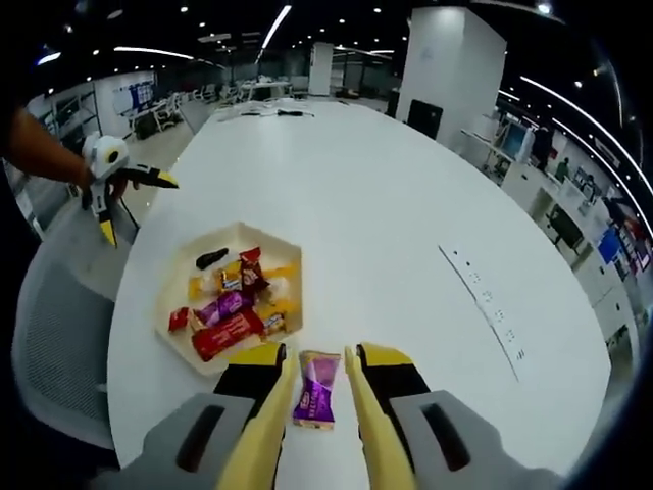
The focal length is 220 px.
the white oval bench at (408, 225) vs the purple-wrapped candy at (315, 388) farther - the white oval bench
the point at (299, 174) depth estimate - 501 millimetres
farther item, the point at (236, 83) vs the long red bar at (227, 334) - the point at (236, 83)
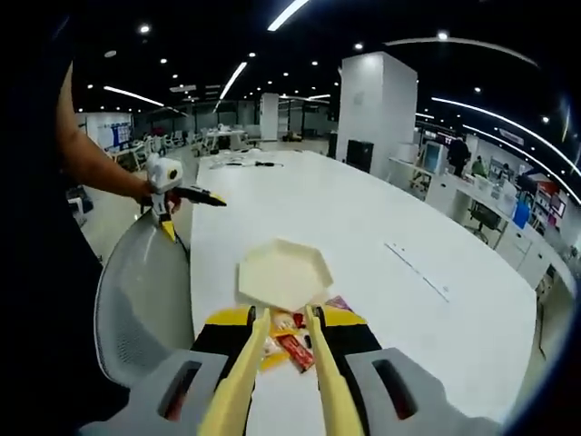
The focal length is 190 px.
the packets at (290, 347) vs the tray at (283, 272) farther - the tray
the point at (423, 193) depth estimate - 2509 millimetres
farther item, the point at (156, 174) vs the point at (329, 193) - the point at (329, 193)
